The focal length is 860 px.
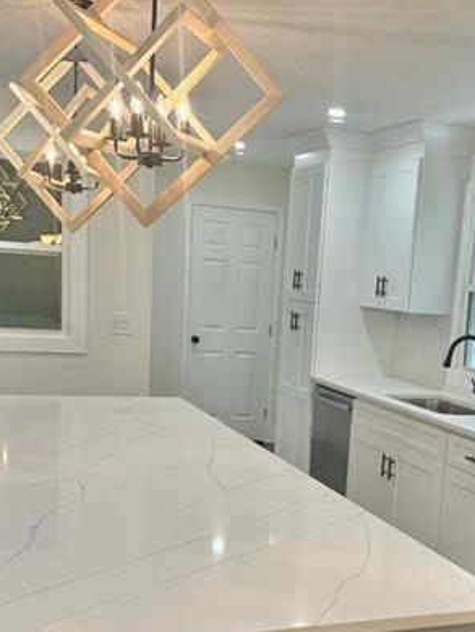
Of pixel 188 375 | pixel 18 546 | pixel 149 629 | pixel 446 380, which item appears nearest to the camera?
pixel 149 629

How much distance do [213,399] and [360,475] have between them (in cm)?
273

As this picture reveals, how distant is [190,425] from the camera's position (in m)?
3.39

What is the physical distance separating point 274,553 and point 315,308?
3.83 m

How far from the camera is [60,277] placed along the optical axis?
5531 mm

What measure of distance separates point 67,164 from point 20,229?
2.48 meters

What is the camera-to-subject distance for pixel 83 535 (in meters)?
1.93

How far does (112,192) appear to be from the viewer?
7.71 ft

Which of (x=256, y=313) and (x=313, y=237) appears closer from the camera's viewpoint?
(x=313, y=237)

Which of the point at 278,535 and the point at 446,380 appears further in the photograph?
the point at 446,380

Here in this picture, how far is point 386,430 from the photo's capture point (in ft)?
15.2

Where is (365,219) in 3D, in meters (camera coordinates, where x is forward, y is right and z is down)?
(5.62, 0.83, -0.61)

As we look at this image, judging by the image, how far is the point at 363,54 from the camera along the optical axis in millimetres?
3678

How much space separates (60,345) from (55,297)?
32 cm

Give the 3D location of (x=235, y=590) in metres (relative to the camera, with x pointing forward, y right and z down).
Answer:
(1.61, -0.01, 0.53)

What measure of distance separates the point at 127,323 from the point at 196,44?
7.07 feet

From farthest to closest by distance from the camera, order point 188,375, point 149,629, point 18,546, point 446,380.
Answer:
point 188,375 > point 446,380 > point 18,546 > point 149,629

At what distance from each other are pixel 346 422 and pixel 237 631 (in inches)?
147

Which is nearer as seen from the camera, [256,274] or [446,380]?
[446,380]

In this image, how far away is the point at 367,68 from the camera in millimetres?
3916

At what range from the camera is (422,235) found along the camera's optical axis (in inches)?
198

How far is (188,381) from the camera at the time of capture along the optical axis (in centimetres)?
735

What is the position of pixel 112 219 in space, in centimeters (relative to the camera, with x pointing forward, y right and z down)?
(547, -76, -57)
